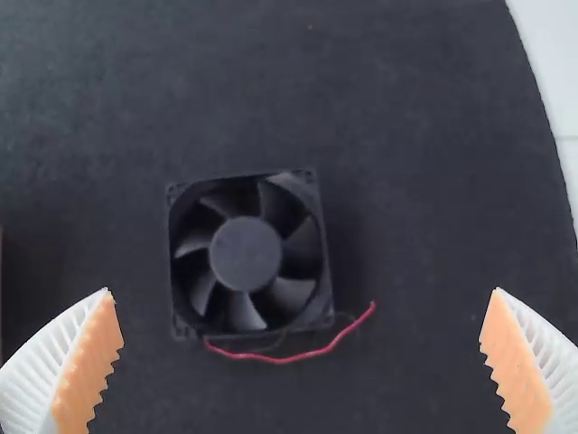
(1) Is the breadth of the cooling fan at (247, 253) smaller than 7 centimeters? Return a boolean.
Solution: false
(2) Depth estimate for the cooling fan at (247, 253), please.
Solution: From where the picture was taken, the cooling fan at (247, 253) is about 28.3 centimeters away.
